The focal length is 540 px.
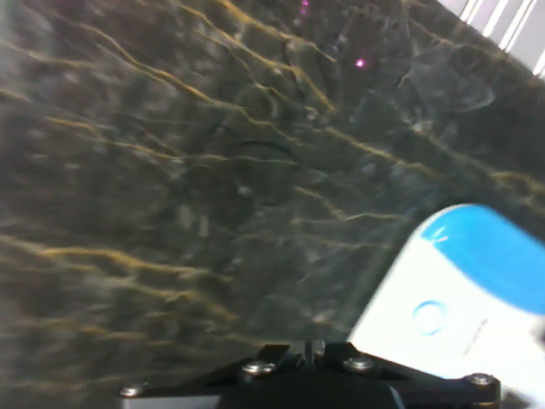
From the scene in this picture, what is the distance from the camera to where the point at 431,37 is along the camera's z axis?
1.080 feet

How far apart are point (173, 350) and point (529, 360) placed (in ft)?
0.844

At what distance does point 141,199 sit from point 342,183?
0.122 meters

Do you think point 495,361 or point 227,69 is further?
point 495,361

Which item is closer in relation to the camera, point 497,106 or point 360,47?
point 360,47

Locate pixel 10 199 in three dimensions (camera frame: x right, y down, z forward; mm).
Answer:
(-128, -3, 280)

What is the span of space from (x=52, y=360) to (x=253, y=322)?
11.7 cm

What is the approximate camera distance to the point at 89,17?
261 millimetres

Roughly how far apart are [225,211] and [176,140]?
0.052m

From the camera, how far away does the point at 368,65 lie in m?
0.320

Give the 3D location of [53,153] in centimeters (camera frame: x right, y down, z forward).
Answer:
(-10.7, -2.5, 27.9)

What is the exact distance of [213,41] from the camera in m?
0.284

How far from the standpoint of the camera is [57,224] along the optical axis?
0.292m

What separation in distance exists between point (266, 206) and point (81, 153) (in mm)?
107

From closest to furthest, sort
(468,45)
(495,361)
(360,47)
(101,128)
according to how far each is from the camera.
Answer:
(101,128) < (360,47) < (468,45) < (495,361)

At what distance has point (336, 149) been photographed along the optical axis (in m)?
0.333

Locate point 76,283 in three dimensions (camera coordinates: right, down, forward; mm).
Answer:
(-106, 43, 307)

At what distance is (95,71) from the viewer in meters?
0.271

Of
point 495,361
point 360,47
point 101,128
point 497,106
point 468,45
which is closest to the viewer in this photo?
point 101,128

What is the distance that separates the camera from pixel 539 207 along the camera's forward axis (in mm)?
415

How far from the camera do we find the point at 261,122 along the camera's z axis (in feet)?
1.016

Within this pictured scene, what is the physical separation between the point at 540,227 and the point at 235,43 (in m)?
0.290

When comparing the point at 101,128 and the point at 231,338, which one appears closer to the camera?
the point at 101,128
